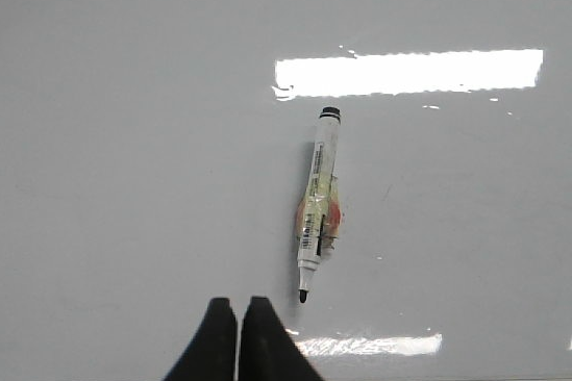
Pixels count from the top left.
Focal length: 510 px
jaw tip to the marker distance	23 cm
